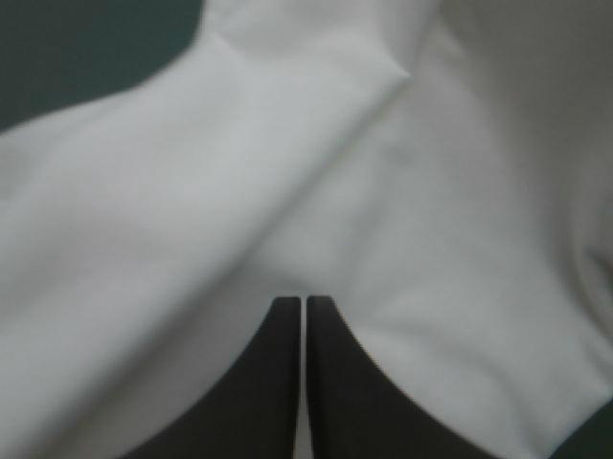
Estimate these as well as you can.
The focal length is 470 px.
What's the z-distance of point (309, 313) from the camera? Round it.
I'd estimate 4 in.
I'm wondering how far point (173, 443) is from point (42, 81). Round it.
Around 5 in, point to point.
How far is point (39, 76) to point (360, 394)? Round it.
Somewhere around 5 in.
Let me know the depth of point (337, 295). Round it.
6 in from the camera.
